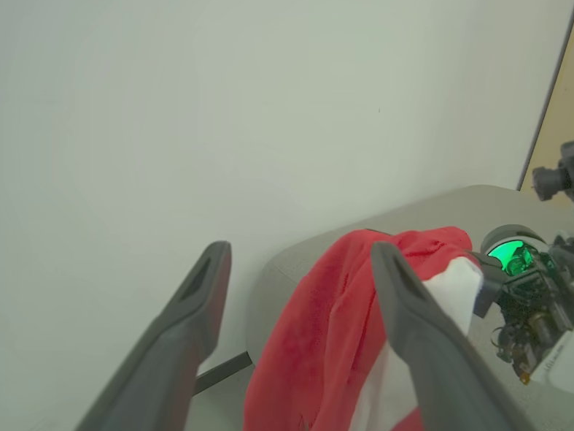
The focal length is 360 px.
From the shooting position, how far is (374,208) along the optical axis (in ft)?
3.09

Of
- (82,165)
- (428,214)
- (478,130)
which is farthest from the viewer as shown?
(478,130)

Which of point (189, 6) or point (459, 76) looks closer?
point (189, 6)

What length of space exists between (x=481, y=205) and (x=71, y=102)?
3.325 ft

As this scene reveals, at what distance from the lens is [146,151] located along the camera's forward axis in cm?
50.3

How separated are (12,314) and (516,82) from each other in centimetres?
160.5

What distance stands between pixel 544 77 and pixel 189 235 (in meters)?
1.72

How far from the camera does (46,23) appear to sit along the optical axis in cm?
37.9

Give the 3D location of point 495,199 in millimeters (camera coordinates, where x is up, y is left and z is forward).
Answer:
(51, -647, 1064)

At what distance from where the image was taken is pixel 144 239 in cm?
55.1

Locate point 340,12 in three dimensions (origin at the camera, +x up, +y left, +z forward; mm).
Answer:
(373, -98, 630)

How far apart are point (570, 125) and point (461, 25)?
107.4 cm

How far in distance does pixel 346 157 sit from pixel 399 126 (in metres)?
0.20

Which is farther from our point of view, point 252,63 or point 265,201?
point 265,201

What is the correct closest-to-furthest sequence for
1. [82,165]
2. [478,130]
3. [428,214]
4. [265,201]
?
[82,165] → [265,201] → [428,214] → [478,130]

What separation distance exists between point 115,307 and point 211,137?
0.30 metres

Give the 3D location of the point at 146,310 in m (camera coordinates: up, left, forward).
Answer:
(-0.156, 0.231, 0.603)

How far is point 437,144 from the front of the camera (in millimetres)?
1037

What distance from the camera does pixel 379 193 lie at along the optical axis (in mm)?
929

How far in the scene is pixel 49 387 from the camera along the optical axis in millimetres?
546

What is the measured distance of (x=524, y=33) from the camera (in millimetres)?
1182

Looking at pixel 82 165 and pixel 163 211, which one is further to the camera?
pixel 163 211

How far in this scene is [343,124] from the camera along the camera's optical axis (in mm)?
740
